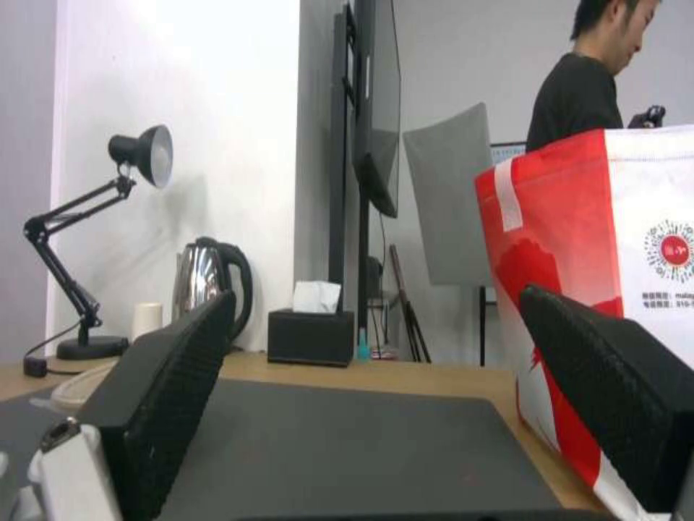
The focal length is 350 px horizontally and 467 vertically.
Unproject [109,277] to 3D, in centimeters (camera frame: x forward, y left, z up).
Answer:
(110.9, 76.2, -3.8)

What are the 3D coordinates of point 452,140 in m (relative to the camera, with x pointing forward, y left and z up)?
(1.694, -0.494, 0.437)

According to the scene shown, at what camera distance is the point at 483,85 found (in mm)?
3152

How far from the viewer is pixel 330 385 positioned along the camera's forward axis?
0.707 m

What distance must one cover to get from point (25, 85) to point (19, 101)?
0.042 m

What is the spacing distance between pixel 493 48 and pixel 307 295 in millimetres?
3018

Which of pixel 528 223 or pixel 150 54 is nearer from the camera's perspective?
pixel 528 223

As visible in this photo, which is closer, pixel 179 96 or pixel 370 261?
pixel 179 96

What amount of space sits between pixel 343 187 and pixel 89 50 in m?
0.904

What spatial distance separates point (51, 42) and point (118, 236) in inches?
21.00

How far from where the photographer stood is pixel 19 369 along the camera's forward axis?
2.436 ft

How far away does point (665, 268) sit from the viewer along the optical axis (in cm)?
31.3

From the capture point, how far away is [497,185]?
0.415 meters

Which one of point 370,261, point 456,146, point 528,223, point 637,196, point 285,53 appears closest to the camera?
point 637,196

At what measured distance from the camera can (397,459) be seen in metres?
0.416

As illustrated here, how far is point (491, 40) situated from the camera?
3152 mm

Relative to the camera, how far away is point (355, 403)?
0.605 m

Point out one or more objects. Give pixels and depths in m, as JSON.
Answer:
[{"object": "bag", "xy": [637, 216], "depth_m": 0.327}]
